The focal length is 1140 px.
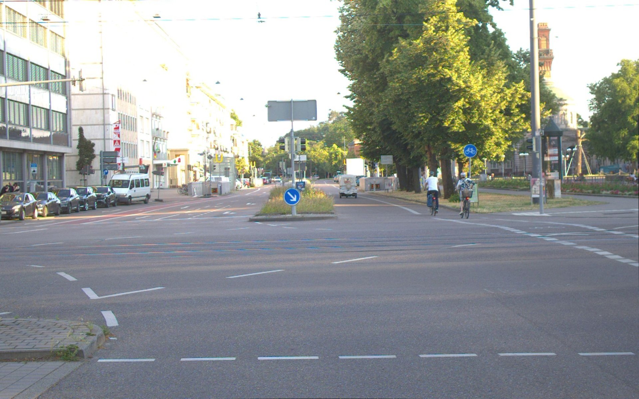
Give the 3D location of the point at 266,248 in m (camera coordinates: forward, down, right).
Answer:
(24.22, 1.13, -1.09)

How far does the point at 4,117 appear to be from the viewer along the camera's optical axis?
254ft

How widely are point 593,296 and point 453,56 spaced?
4448 cm

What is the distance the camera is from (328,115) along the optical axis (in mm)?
46304

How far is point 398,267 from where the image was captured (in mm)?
19079

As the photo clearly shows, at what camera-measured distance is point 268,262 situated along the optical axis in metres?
20.4

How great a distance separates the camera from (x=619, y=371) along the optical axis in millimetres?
9377

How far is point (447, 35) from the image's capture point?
59649 mm

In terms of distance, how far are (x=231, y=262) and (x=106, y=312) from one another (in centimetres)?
700

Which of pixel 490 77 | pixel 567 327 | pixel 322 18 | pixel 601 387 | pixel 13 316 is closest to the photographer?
pixel 601 387

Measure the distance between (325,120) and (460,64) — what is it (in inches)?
622

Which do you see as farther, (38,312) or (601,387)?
(38,312)

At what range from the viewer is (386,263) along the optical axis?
1960cm

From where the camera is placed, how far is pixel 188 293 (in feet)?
50.6

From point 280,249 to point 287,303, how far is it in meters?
9.94

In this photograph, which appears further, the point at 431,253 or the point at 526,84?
the point at 526,84

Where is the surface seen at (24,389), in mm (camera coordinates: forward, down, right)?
(8580, 1452, -2203)

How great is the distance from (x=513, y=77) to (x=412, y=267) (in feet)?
141

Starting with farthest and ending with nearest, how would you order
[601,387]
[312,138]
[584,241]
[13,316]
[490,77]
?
[490,77]
[312,138]
[584,241]
[13,316]
[601,387]

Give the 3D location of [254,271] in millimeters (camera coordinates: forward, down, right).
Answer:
(18500, 1225, -1019)

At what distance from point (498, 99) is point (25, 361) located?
159ft

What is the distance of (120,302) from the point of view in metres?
14.6

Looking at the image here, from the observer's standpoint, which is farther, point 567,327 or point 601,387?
point 567,327
